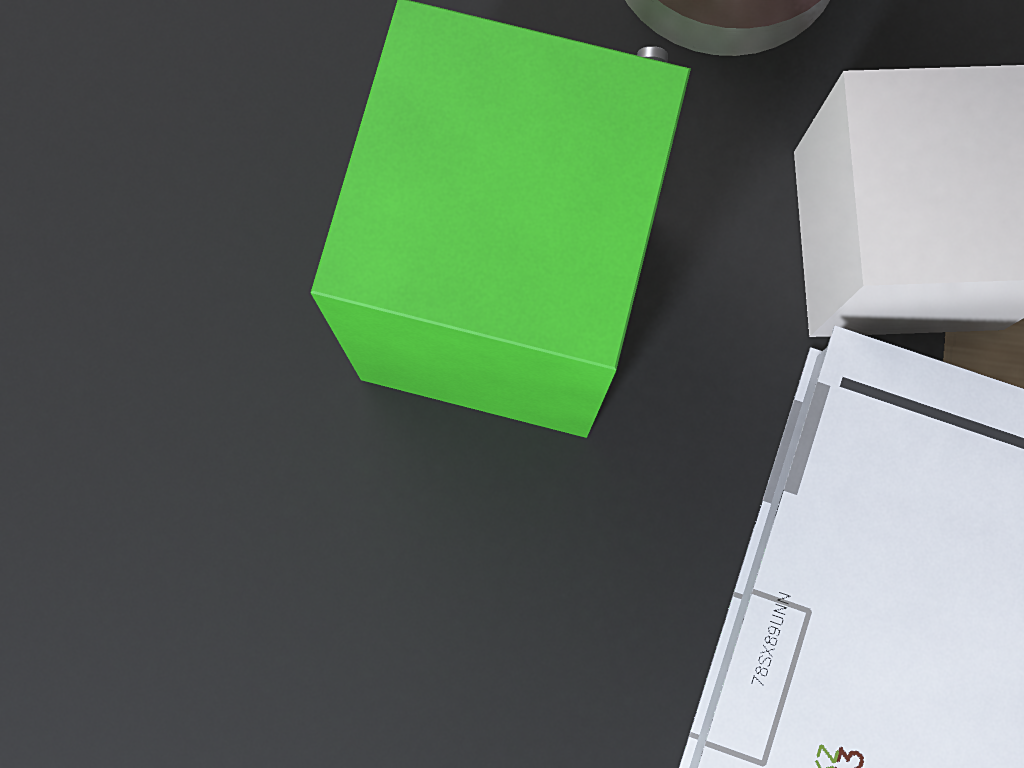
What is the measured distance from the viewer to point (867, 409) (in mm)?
279

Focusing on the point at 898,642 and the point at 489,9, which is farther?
the point at 489,9

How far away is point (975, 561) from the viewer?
27.3 cm

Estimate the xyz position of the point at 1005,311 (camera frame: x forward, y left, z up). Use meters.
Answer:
(0.288, -0.111, 0.016)

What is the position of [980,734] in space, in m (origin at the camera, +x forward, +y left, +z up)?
(0.266, -0.098, -0.073)

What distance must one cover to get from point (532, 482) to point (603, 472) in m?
0.017

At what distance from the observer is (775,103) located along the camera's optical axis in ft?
1.042

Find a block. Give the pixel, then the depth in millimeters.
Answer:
(915, 202), 264 millimeters

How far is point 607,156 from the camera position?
0.229 meters

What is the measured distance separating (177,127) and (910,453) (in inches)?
7.48

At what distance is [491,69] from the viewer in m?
0.232

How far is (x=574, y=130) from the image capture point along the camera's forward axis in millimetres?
230

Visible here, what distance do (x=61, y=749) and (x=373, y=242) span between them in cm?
14.6

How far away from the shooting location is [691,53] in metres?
0.320

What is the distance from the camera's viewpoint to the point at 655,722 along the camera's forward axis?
0.289m

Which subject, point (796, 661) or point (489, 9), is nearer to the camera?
point (796, 661)

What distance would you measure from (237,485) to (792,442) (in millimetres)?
130

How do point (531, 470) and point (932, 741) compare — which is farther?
point (531, 470)
